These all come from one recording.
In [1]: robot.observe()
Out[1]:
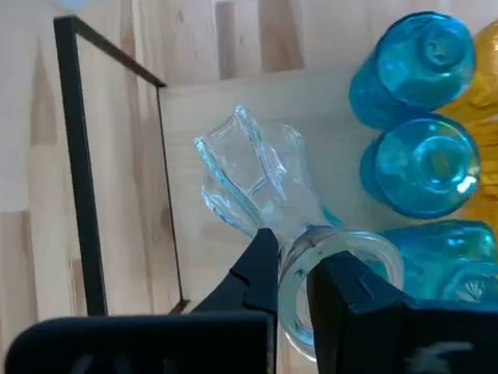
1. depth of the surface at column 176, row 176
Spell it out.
Thirty-one centimetres
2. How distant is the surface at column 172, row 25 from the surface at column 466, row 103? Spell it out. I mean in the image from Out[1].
Twenty-nine centimetres
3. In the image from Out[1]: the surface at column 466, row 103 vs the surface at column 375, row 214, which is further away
The surface at column 375, row 214
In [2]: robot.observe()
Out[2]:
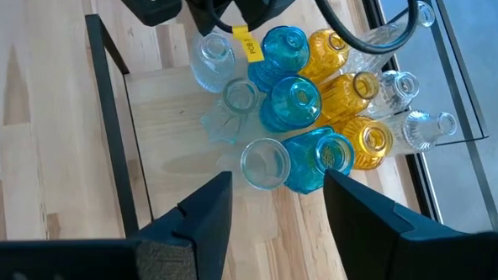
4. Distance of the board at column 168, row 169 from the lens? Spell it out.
Thirty-six centimetres
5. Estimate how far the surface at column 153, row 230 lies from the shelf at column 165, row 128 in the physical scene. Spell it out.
Thirty-two centimetres
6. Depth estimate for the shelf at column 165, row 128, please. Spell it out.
Thirty-seven centimetres
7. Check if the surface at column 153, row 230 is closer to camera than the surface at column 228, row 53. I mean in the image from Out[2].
Yes
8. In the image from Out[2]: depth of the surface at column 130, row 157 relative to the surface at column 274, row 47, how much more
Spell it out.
Six centimetres
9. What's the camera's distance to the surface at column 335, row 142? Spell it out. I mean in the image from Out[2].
Twenty-nine centimetres
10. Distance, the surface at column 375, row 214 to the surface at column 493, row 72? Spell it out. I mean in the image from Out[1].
Fourteen centimetres
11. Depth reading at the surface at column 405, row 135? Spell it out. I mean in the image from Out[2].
Thirty-six centimetres
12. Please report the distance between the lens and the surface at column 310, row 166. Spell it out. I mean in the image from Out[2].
Twenty-nine centimetres
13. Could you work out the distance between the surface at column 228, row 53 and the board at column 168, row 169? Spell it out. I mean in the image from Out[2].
Seventeen centimetres
